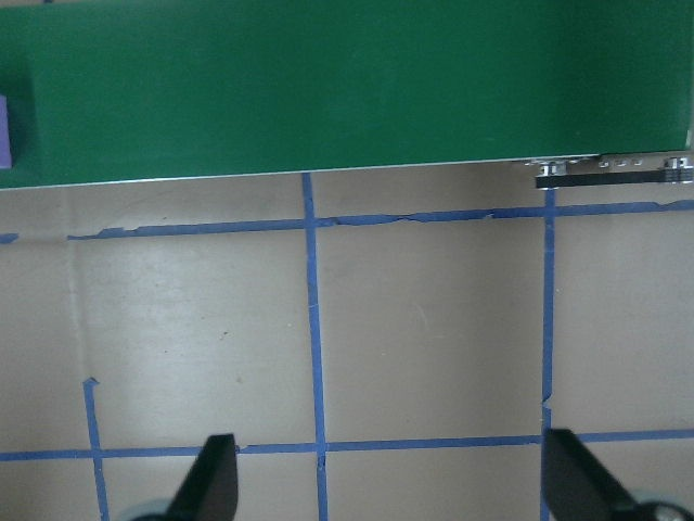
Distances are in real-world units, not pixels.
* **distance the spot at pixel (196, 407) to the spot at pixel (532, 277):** 379mm
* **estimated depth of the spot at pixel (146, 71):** 416mm
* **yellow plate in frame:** No
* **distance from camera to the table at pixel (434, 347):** 522mm
